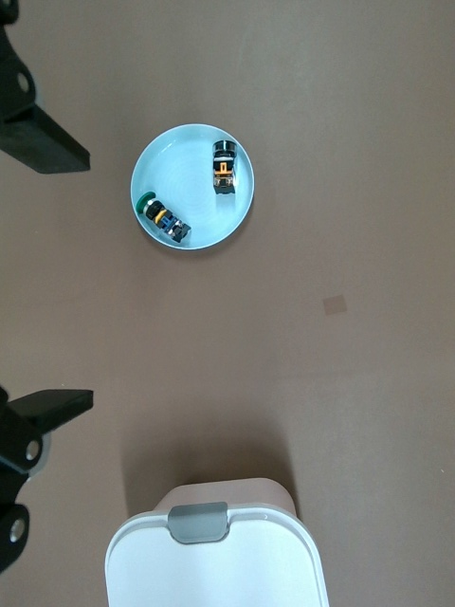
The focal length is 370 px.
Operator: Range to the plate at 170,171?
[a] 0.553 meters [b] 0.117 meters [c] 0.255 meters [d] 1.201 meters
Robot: a
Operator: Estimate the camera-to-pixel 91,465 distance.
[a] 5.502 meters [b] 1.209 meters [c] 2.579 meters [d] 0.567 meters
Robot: d
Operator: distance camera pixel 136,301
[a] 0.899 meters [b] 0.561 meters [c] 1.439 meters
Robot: b
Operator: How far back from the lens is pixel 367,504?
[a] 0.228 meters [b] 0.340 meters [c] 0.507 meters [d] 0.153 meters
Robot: c
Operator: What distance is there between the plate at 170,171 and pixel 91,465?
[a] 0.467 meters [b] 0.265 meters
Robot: a
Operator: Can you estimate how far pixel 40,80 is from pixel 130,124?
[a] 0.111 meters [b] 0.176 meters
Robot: b
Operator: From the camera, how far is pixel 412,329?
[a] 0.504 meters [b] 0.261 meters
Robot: a
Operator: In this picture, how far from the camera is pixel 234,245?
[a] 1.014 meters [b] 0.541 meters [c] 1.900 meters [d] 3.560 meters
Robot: b
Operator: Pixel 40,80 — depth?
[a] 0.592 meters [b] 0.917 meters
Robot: a
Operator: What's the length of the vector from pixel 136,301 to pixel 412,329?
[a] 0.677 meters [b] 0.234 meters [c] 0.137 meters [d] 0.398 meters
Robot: d
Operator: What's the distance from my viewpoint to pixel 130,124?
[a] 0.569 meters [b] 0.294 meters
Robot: a
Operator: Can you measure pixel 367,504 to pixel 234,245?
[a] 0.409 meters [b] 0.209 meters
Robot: a
